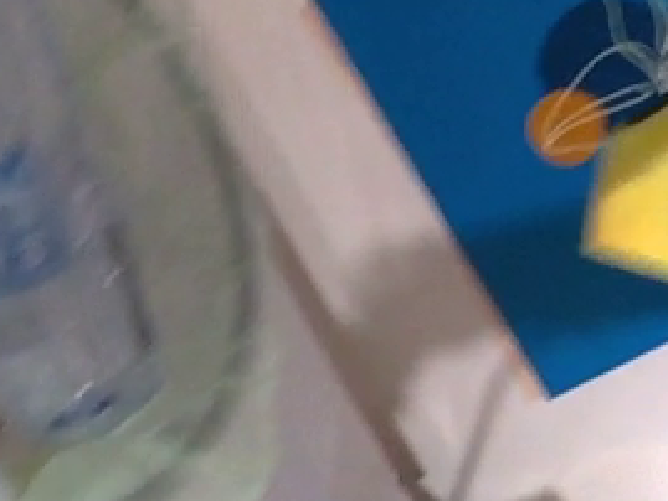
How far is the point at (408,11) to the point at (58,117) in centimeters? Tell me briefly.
roughly 60.2 cm
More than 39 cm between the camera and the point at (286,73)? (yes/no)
Yes.
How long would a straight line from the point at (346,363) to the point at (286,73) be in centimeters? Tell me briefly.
Straight line: 27.6 cm.
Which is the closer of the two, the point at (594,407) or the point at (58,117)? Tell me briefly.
Closer: the point at (58,117)
